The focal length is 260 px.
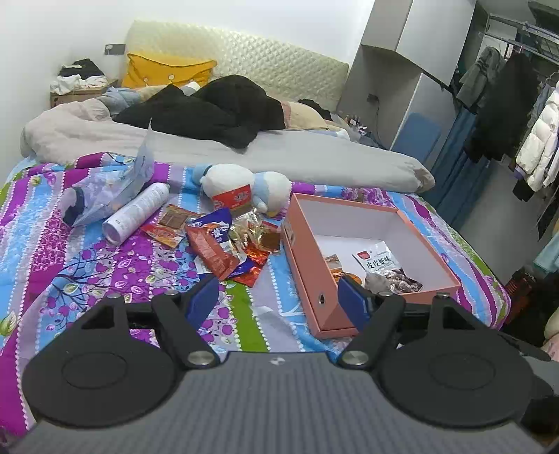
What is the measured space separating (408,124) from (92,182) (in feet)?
7.113

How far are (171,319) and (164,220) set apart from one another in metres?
0.541

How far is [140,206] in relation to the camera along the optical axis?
51.3cm

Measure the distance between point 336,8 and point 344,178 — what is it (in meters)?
1.796

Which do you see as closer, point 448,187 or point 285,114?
point 285,114

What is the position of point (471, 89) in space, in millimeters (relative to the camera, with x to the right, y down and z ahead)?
(1300, -878, 1243)

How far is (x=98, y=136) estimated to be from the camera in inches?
25.97

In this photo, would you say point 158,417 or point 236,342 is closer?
point 158,417

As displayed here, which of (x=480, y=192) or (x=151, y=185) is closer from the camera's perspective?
(x=151, y=185)

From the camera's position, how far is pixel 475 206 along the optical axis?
6.808 ft

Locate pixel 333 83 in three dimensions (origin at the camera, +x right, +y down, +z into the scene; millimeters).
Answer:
(467, -1163, 2001)

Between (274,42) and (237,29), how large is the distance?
306 millimetres

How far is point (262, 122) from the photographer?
3.450 ft

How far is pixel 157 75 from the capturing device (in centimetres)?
144.5

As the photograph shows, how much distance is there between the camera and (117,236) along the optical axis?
0.450 m

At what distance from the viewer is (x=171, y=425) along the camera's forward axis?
36mm

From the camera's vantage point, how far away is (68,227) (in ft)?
1.410

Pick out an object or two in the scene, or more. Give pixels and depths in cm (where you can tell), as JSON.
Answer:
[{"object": "clear plastic bag", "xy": [104, 188]}, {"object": "clothes rack", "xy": [516, 115]}, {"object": "white spray can", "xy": [138, 211], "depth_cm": 50.4}, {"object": "pink open box", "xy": [307, 258], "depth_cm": 49.0}, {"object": "white seafood snack bag", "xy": [378, 260], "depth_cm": 65.7}]
